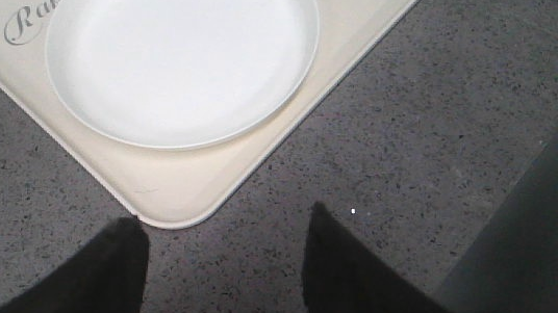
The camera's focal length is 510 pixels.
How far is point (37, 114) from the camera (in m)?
0.34
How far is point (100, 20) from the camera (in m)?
0.37
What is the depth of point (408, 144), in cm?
30.8
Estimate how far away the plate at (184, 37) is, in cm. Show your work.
True size ~ 18.4 cm
Edges: (47, 40), (318, 40)
Size in pixels = 318 - 47 = 271 px
Distance = focal length * true size / size in pixels = 510 * 18.4 / 271 = 34.6 cm
